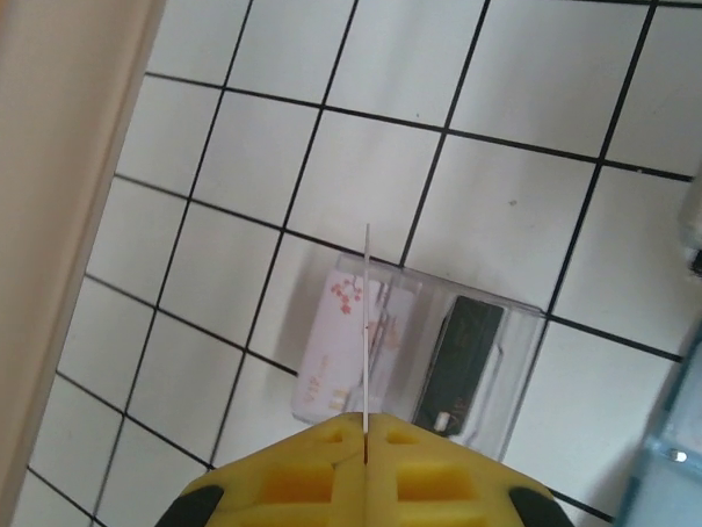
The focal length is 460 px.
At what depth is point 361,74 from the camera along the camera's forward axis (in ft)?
1.137

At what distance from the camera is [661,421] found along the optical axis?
0.826 ft

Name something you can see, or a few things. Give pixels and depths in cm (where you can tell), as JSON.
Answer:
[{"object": "held card", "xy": [367, 326]}, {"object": "clear box", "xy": [515, 339]}, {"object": "dark credit card", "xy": [463, 361], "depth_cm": 26.9}, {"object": "pale credit card", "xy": [337, 351], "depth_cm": 27.1}]

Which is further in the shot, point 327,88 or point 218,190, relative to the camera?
point 218,190

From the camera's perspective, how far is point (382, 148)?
33.4 centimetres

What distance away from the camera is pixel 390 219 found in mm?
326

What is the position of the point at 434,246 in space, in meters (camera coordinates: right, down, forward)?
(0.057, -0.011, 0.313)

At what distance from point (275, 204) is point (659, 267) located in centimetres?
26.4

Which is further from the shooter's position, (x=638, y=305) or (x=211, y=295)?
(x=211, y=295)

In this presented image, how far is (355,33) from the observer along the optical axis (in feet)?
1.153

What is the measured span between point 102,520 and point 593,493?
0.401 metres

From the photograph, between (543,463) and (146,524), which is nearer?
(543,463)

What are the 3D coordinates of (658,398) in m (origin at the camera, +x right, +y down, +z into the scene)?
(0.174, 0.076, 0.254)

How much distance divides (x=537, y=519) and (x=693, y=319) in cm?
25.8

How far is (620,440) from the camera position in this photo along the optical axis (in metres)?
0.259

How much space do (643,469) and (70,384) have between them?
0.471m

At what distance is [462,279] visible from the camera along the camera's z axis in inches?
11.94

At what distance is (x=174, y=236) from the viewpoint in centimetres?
40.3
